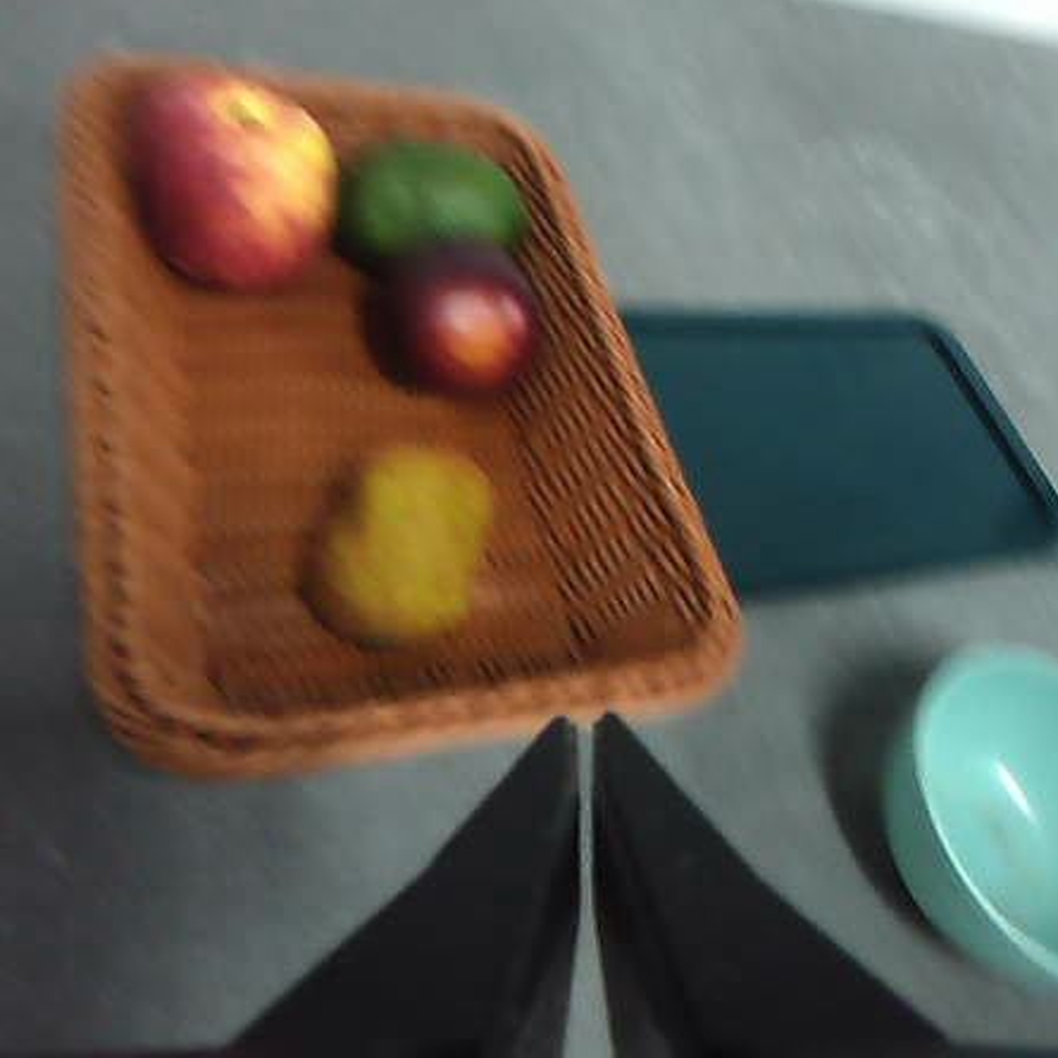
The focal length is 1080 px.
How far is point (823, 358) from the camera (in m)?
0.56
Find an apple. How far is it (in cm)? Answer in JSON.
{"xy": [234, 177], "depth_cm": 38.2}
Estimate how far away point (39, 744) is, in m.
0.32
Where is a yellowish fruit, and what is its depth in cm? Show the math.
Location: (396, 542)
Edges: (378, 641), (428, 449)
Size in the image = sqrt((428 - 378)**2 + (641 - 449)**2) = 198 px
Actual size ~ 6.4 cm
Distance from the camera = focal length * actual size / size in the image = 1080 * 6.4 / 198 = 34.9 cm
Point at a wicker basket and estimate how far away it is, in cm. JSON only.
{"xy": [165, 632], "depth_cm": 30.9}
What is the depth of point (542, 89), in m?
0.62
